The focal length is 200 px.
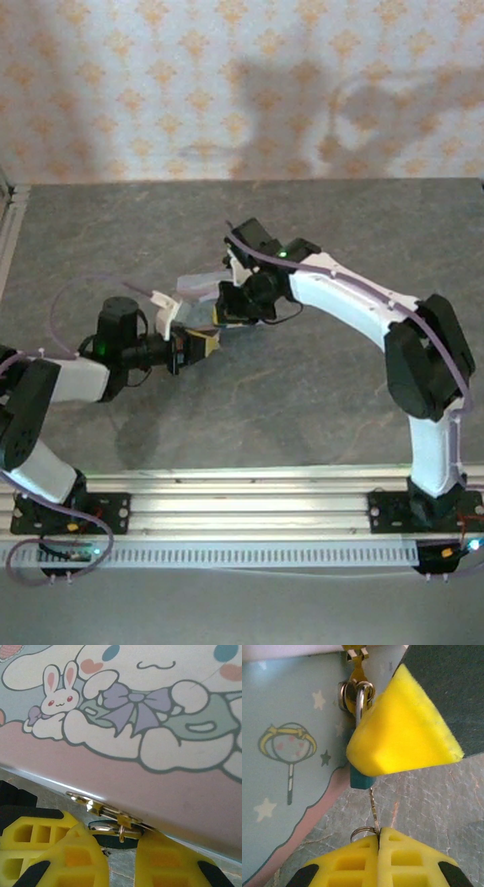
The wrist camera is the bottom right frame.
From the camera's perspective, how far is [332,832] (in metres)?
0.168

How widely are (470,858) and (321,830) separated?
199 millimetres

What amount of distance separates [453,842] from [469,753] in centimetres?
22.3

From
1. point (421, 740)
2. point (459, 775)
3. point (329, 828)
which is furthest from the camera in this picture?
point (459, 775)

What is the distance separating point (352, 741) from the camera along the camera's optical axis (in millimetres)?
76

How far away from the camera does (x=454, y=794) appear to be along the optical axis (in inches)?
12.02

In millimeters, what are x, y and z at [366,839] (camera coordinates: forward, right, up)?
(81, 1, -30)

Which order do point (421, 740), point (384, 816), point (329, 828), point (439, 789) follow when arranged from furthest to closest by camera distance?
1. point (439, 789)
2. point (384, 816)
3. point (329, 828)
4. point (421, 740)

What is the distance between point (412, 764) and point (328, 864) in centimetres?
4.4

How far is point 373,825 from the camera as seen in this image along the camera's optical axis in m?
0.193

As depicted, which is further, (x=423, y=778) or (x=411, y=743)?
(x=423, y=778)

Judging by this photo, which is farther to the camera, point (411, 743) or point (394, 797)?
point (394, 797)

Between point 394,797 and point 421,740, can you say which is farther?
point 394,797

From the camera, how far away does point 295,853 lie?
14.6 cm

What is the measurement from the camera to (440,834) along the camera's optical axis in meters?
0.237

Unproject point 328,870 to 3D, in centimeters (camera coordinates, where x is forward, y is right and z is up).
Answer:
(6.1, -1.0, -3.2)

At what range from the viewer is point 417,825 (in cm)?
22.4

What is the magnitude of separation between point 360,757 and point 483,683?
0.148 feet

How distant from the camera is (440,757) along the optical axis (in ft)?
0.205

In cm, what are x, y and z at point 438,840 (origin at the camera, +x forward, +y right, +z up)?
(22.9, 9.0, -8.9)

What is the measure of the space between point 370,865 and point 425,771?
25.0cm

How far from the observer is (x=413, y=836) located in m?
0.212

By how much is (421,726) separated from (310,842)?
13.3 centimetres
